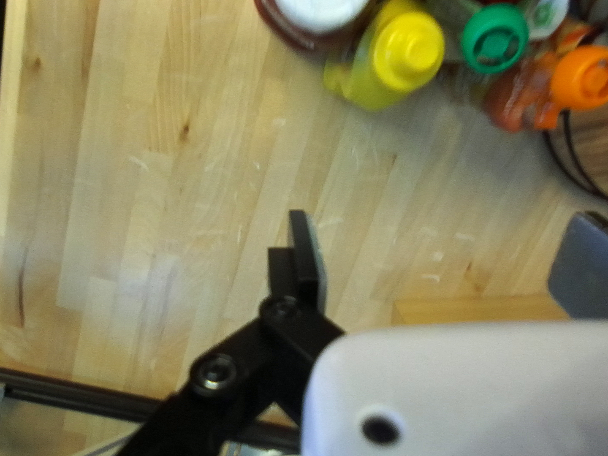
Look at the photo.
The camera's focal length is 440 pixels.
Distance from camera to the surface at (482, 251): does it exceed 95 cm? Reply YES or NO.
NO.
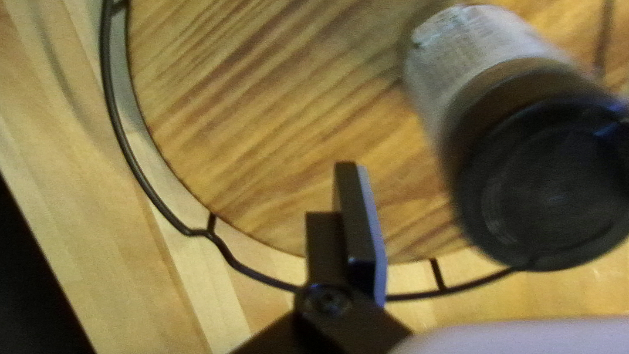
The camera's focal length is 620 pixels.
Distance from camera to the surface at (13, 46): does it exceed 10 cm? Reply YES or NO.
YES.
